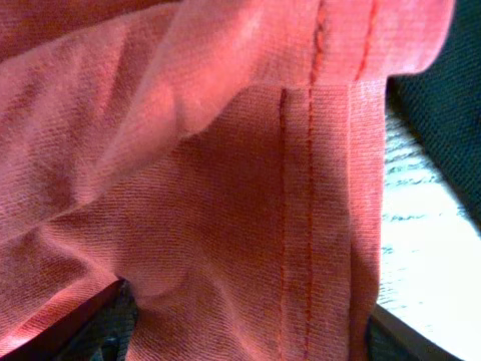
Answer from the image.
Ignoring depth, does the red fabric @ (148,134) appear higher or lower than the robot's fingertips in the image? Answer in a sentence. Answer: The red fabric @ (148,134) is higher in the image.
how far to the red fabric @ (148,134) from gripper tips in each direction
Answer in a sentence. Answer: Relative to the gripper's fingertips, the red fabric @ (148,134) is positioned 0.7 in to the left, 2.0 in up and 0.1 in back.
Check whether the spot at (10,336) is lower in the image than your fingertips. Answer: Yes.
